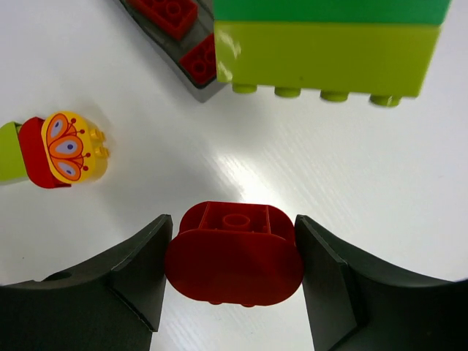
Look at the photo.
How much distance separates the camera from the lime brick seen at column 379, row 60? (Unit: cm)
approximately 8.2 centimeters

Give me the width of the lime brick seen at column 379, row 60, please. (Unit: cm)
approximately 2.3 centimeters

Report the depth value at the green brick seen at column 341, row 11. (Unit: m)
approximately 0.078 meters

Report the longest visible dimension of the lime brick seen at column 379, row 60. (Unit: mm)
approximately 62 millimeters

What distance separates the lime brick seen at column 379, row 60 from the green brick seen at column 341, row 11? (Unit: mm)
approximately 17 millimeters

